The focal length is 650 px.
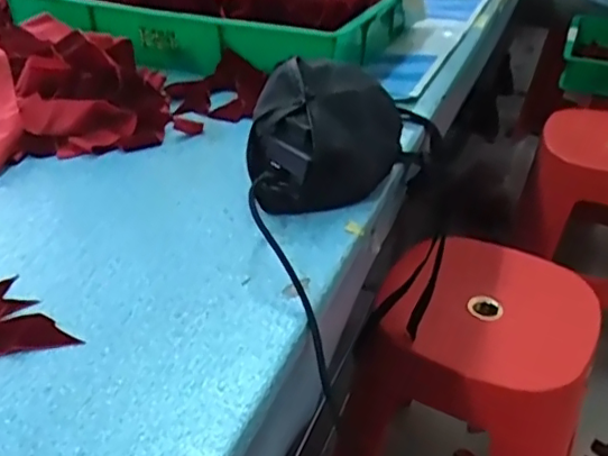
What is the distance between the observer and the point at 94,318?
1.573 ft

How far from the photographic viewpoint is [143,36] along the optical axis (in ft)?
2.917

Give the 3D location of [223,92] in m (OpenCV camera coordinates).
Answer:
(-0.101, -0.170, 0.817)

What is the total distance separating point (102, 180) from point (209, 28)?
28.3 centimetres

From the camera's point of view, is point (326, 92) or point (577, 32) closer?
point (326, 92)

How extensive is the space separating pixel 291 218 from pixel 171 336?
6.59 inches

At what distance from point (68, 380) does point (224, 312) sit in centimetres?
11.7

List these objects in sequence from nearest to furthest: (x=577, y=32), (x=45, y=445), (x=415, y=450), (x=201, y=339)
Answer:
(x=45, y=445) → (x=201, y=339) → (x=415, y=450) → (x=577, y=32)

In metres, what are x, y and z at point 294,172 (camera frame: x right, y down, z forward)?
(-0.009, -0.050, 0.585)

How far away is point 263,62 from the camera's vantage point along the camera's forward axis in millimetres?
833

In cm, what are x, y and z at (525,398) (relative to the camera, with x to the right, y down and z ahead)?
(26.8, 20.5, 78.6)

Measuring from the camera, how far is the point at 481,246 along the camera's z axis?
988 mm

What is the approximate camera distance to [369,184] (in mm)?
628

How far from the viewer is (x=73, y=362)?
444 millimetres

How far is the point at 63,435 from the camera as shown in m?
0.394

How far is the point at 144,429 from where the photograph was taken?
15.62 inches

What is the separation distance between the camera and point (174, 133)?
2.364 feet

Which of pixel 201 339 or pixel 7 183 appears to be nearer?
pixel 201 339

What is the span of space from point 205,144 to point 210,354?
0.328 m

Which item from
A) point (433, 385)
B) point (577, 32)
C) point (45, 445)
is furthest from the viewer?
point (577, 32)

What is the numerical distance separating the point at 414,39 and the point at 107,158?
0.584 m

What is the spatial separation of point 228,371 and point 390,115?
0.376m

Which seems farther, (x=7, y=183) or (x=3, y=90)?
(x=3, y=90)
